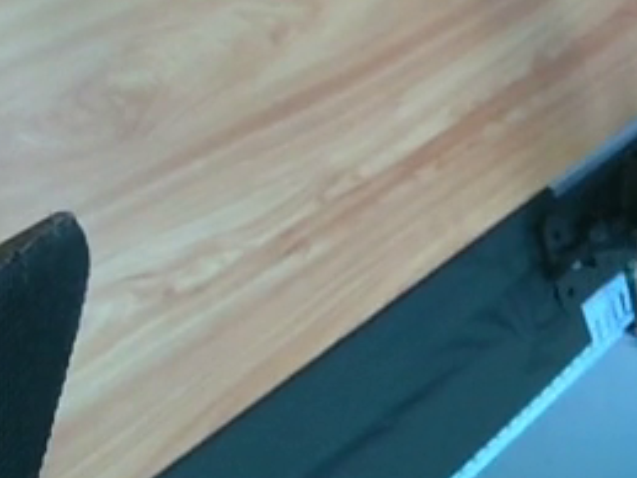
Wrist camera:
Prompt: Quick one: depth of pixel (207, 213)?
1. 45.1 centimeters
2. 29.6 centimeters
3. 19.4 centimeters
4. 68.8 centimeters
Response: 1.

Prompt: Could you figure out which of pixel (131, 309) and pixel (419, 474) is farther away?
1. pixel (131, 309)
2. pixel (419, 474)
Response: 2.

Prompt: I need to know: is pixel (264, 97) nearer the camera than pixel (458, 144) is?
1. Yes
2. No
Response: 1.

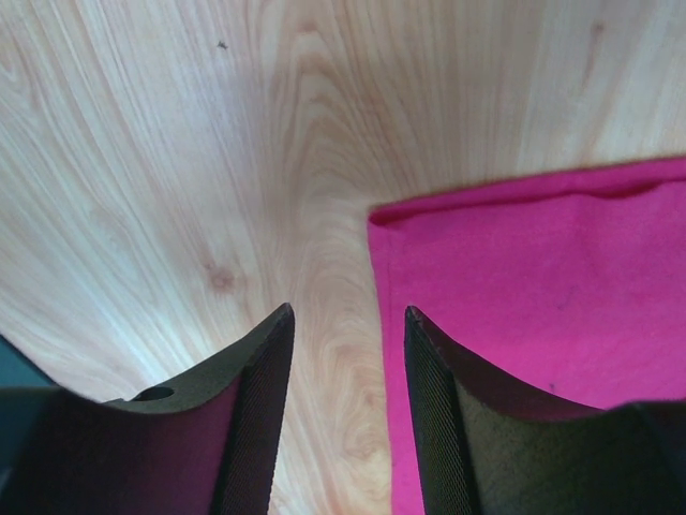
Prompt: Quick one: depth of pixel (116, 491)?
1. 2.2 centimeters
2. 4.5 centimeters
Response: 2.

Prompt: Could you figure out which of pixel (389, 173) and pixel (398, 260) is farther away?
1. pixel (398, 260)
2. pixel (389, 173)
Response: 1.

Prompt: I need to know: is pixel (107, 313) nearer the camera than pixel (184, 216) is?
1. No
2. Yes
Response: 1.

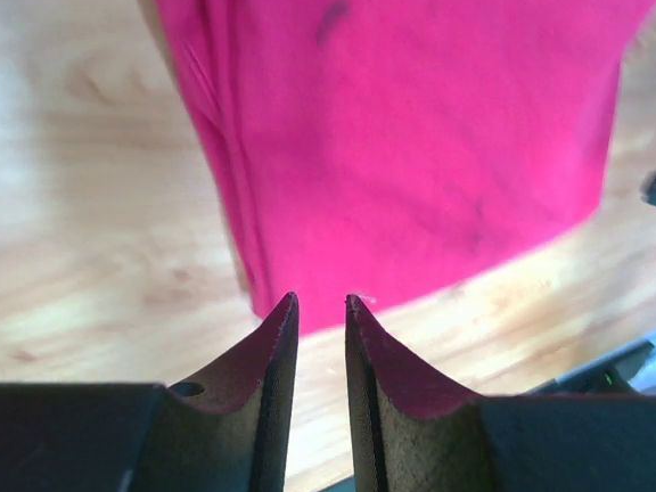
Prompt: Quick one: depth of pixel (205, 376)?
1. 4.7 centimeters
2. 8.1 centimeters
3. 2.7 centimeters
4. 1.6 centimeters
Response: 2.

Prompt: Could you figure out which of pixel (221, 155) and pixel (236, 26) is farther away?
1. pixel (236, 26)
2. pixel (221, 155)
Response: 2.

Prompt: I need to know: is pixel (652, 297) nearer the camera than pixel (59, 162) is?
1. Yes
2. No
Response: 2.

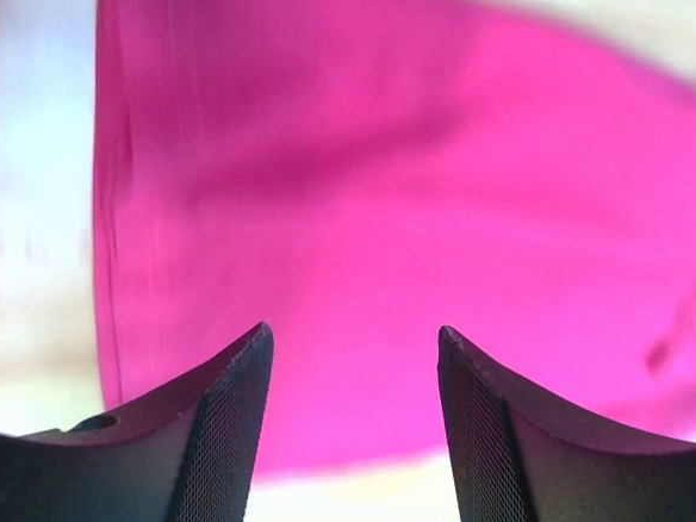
Prompt: Quick one: depth of pixel (130, 76)?
1. 15.7 centimeters
2. 10.2 centimeters
3. 24.0 centimeters
Response: 1.

Prompt: Could you figure out which of pixel (267, 216) and pixel (430, 262) is farther away?
1. pixel (267, 216)
2. pixel (430, 262)
Response: 2.

Prompt: I need to know: is pixel (483, 515) nearer the camera than pixel (454, 11) is?
1. No
2. Yes
Response: 2.

